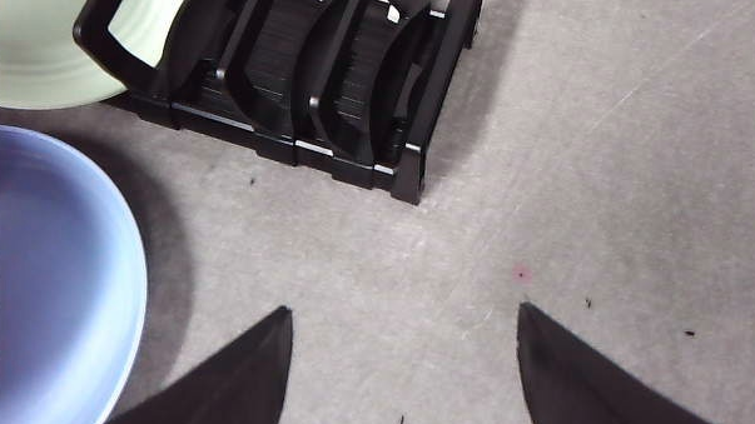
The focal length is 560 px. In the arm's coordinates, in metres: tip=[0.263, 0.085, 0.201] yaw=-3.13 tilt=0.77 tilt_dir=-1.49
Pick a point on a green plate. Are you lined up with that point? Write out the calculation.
Green plate: pixel (54, 3)
Where the gripper would land if lowered vertically: (422, 381)
Offset right in the image ≈ -0.209 m
Offset up in the image ≈ 0.201 m
Image right, in the arm's axes = (cos(yaw), sin(yaw)) = (cos(-3.13), sin(-3.13)) = (-1.000, -0.012)
Image up, in the arm's axes = (-sin(yaw), cos(yaw)) = (0.012, -1.000)
Move = offset right × image right + offset up × image up = -0.209 × (-1.000, -0.012) + 0.201 × (0.012, -1.000) = (0.211, -0.198) m
Goal = tip + move = (0.263, 0.085) + (0.211, -0.198) = (0.474, -0.113) m
Distance to move = √(0.211² + (-0.198)²) = 0.289 m
Lined up (within 0.02 m)? 0.289 ≥ 0.02, so no
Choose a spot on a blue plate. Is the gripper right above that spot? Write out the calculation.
Blue plate: pixel (48, 290)
Where the gripper would land if lowered vertically: (422, 381)
Offset right in the image ≈ -0.196 m
Offset up in the image ≈ 0.043 m
Image right, in the arm's axes = (cos(yaw), sin(yaw)) = (cos(-3.13), sin(-3.13)) = (-1.000, -0.012)
Image up, in the arm's axes = (-sin(yaw), cos(yaw)) = (0.012, -1.000)
Move = offset right × image right + offset up × image up = -0.196 × (-1.000, -0.012) + 0.043 × (0.012, -1.000) = (0.197, -0.041) m
Goal = tip + move = (0.263, 0.085) + (0.197, -0.041) = (0.460, 0.044) m
Distance to move = √(0.197² + (-0.041)²) = 0.201 m
Lined up (within 0.02 m)? 0.201 ≥ 0.02, so no
